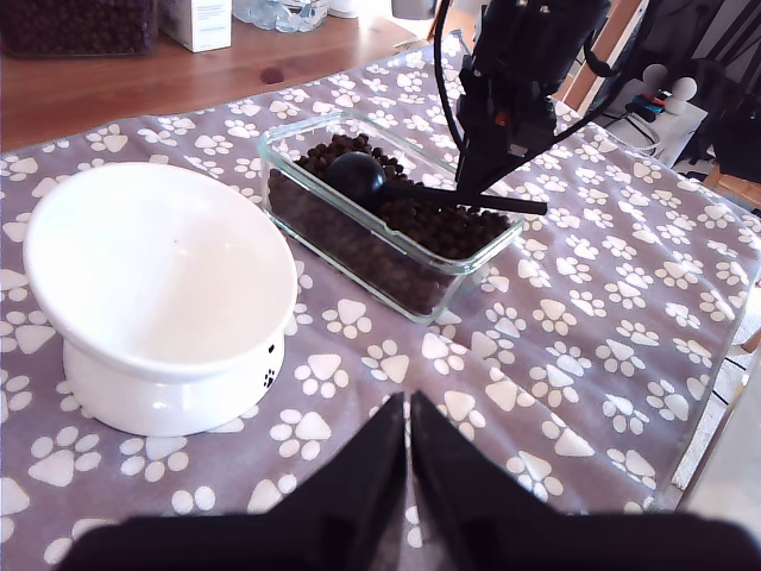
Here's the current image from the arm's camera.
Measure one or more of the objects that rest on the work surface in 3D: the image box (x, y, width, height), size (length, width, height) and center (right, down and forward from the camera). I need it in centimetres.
white pet bowl: [24, 163, 273, 272], [12.5, 12.0, 8.8], [-11.0, 0.7, 29.5] cm

